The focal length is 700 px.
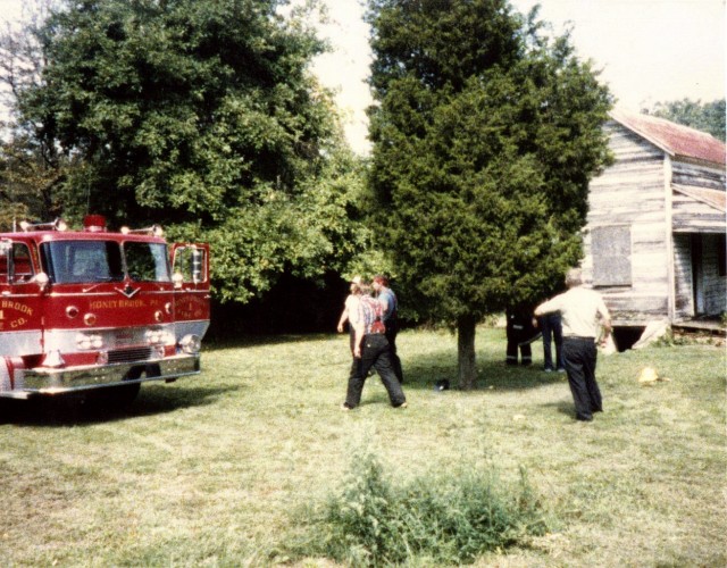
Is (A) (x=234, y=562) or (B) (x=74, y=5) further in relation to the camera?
(B) (x=74, y=5)

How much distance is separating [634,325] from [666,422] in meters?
13.0

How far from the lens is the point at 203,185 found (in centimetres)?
2080

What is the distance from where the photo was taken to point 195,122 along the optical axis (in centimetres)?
2139

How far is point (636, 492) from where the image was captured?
582 centimetres

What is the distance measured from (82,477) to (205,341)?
18.3 metres

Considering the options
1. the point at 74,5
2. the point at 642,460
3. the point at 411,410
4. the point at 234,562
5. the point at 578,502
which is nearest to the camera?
the point at 234,562

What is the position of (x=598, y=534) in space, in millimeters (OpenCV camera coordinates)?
(1641, 1753, 4879)

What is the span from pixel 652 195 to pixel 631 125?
2254 mm

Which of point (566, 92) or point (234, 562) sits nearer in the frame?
point (234, 562)

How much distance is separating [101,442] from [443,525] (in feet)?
17.4

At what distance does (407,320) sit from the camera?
28.9 meters

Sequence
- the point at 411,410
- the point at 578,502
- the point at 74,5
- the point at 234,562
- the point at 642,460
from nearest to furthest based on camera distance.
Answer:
the point at 234,562, the point at 578,502, the point at 642,460, the point at 411,410, the point at 74,5

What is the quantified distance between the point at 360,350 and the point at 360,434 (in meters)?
4.93

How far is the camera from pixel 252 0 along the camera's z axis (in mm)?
22375

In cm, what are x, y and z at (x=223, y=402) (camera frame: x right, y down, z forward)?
(-226, 192, 1125)

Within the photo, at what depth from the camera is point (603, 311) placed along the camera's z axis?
889cm

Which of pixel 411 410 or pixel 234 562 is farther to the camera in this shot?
pixel 411 410

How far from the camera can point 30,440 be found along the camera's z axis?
8.81 metres

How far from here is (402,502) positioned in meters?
4.90

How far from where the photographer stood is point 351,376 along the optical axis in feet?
33.7

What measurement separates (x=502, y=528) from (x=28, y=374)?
6.92 m

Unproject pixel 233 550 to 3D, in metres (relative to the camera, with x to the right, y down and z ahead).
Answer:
(-0.87, 1.79, 4.68)
